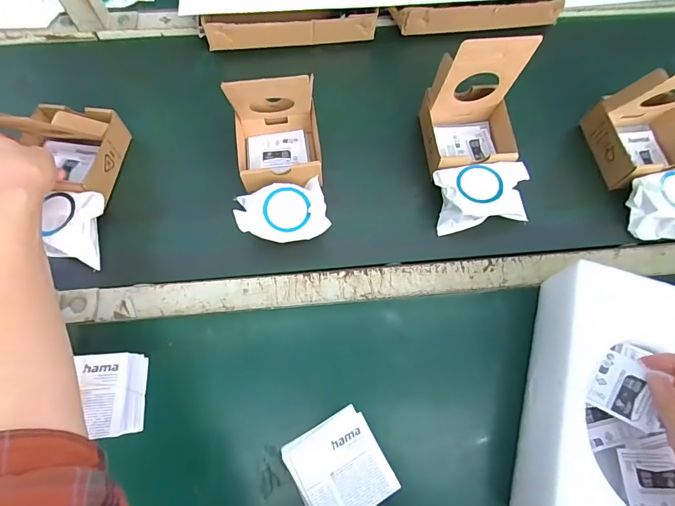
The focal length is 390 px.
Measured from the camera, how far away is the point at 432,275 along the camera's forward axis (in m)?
0.459

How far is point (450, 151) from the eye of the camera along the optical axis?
522mm

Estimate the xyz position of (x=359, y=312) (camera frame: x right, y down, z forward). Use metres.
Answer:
(0.024, 0.065, 0.435)

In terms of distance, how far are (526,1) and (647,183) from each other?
0.318 meters

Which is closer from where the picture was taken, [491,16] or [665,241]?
[665,241]

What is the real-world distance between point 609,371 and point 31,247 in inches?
19.84

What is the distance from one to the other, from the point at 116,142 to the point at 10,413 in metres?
0.365

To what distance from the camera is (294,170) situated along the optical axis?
0.466 metres

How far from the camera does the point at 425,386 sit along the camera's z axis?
416mm

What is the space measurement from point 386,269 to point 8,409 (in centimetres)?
34.7

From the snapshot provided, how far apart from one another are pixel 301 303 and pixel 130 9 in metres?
0.540

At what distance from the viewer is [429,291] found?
453 mm

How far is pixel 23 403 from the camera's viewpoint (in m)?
0.235

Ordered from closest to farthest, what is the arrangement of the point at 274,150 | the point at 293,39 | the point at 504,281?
the point at 504,281, the point at 274,150, the point at 293,39

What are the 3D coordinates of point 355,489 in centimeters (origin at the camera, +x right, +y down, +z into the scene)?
(1.5, 20.5, 34.2)

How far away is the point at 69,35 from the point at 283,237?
0.484 meters

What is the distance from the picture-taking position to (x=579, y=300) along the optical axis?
1.198 feet

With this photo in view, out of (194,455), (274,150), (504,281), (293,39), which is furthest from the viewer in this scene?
(293,39)

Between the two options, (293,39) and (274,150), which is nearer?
(274,150)

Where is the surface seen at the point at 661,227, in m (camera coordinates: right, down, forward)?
(0.389, -0.030, 0.473)

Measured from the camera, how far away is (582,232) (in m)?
0.561

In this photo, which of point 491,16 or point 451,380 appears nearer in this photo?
point 451,380

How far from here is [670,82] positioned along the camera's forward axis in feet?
1.392
